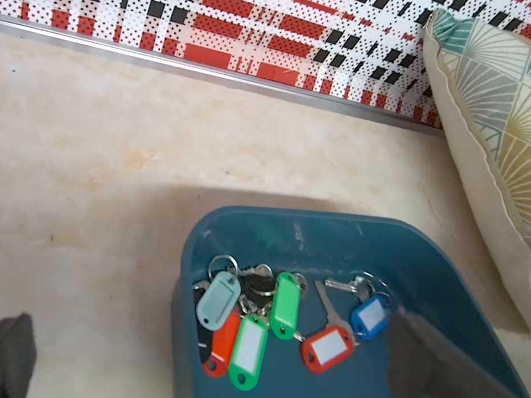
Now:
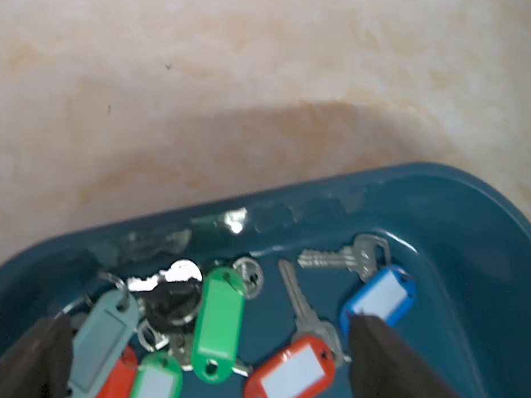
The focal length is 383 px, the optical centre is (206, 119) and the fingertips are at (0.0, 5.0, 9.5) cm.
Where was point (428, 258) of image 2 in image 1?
[394, 293]
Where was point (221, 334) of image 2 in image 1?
[287, 311]
